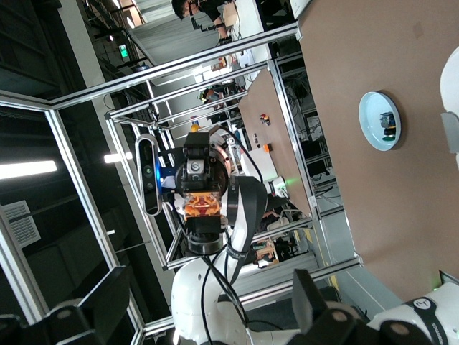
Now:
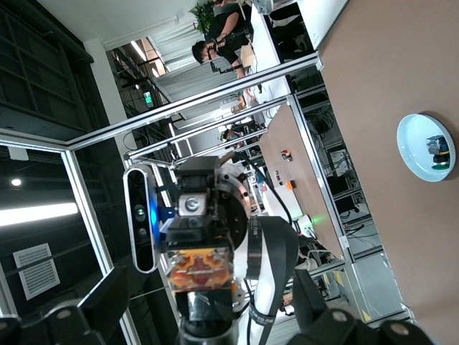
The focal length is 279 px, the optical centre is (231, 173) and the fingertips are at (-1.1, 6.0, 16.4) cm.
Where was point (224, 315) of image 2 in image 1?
[215, 230]
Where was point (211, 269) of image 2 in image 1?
[208, 204]
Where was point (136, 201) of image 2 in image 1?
[144, 163]
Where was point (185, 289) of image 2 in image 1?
[193, 215]
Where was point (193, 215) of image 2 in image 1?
[196, 173]
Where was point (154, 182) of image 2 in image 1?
[157, 148]
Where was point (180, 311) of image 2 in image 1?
[190, 228]
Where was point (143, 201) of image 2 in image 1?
[150, 163]
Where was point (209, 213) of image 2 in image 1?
[205, 172]
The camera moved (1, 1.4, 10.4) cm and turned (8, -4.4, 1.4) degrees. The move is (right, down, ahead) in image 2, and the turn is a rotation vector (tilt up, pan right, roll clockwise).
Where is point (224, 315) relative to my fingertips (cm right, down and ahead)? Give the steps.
In image 1: (215, 230)
Lens distortion: small
Without the rotation = (215, 230) rotated by (-8, 4.4, -1.4) degrees = (238, 272)
Shift in y = 272 − 315 = -43 px
Pixels from centre = 272 − 173 = 99 px
Depth = (focal length × move down − pixels from centre × move ahead) ÷ shift = (279 × 1.4 − 99 × 10.4) ÷ (-43) = (390.6 − 1029.6) ÷ (-43) = -639 ÷ (-43) = 14.9 cm
Right of the camera = (x − centre x) × depth ÷ focal length = (224 − 231) × 14.9 ÷ 279 = -0.4 cm
Down from the camera = (y − centre y) × depth ÷ focal length = (315 − 173) × 14.9 ÷ 279 = 7.6 cm
Offset = (right, down, depth) − fingertips = (-0.4, 7.6, 14.9) − (-1.1, 6.0, 16.4) = (0.7, 1.6, -1.5) cm
If I closed now, would that point be between the fingertips? maybe
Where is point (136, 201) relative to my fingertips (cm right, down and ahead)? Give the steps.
In image 1: (144, 163)
Lens distortion: small
Without the rotation = (144, 163) rotated by (-8, 4.4, -1.4) degrees = (167, 204)
Shift in x = 167 − 136 = 31 px
Pixels from centre = 167 − 231 = -64 px
Depth = (focal length × move right − pixels from centre × move ahead) ÷ shift = (279 × 1 − (-64) × 10.4) ÷ 31 = (279 − (-665.6)) ÷ 31 = 944.6 ÷ 31 = 30.5 cm
Right of the camera = (x − centre x) × depth ÷ focal length = (136 − 231) × 30.5 ÷ 279 = -10.4 cm
Down from the camera = (y − centre y) × depth ÷ focal length = (201 − 173) × 30.5 ÷ 279 = 3.1 cm
Offset = (right, down, depth) − fingertips = (-10.4, 3.1, 30.5) − (-1.1, 6.0, 16.4) = (-9.3, -2.9, 14.1) cm
If I closed now, would that point be between the fingertips? no
